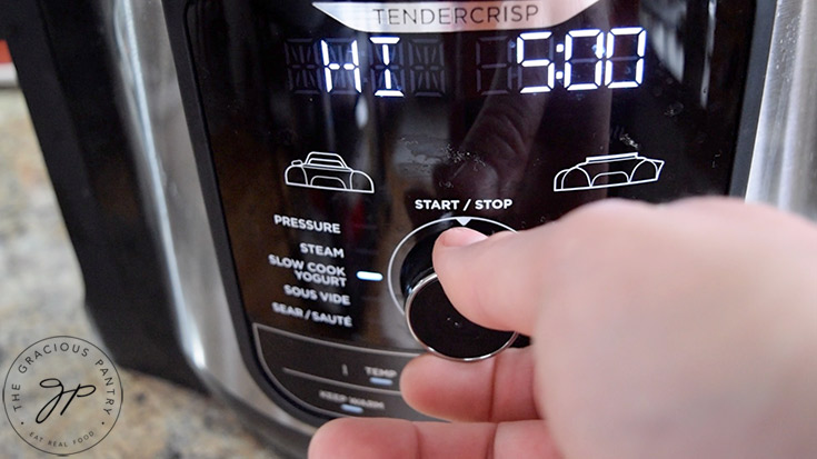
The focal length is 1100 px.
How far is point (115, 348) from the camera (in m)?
0.489
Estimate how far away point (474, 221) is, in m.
0.357
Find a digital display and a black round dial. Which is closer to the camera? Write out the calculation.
Digital display: pixel (488, 63), depth ≈ 32.7 cm
Black round dial: pixel (435, 300), depth ≈ 36.7 cm
Compare the depths: 32.7 < 36.7
Answer: digital display
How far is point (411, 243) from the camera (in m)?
0.366
